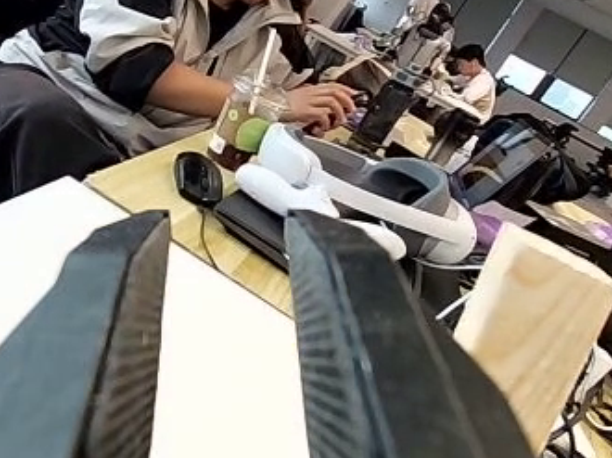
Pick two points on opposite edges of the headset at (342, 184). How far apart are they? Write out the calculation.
Physical span ≈ 29.8 cm
Edge pixels: (259, 159), (475, 225)
Span in pixels = sqrt((475 - 259)^2 + (225 - 159)^2) = 226 px
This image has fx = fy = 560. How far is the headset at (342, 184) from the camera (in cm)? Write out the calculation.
Distance = focal length * physical span / span in pixels = 560 * 29.8 / 226 = 73.8 cm
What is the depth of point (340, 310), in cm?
6.7
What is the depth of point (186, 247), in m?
0.580
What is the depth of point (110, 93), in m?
1.008
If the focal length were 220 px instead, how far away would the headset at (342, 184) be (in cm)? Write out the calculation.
Distance = focal length * physical span / span in pixels = 220 * 29.8 / 226 = 29.0 cm
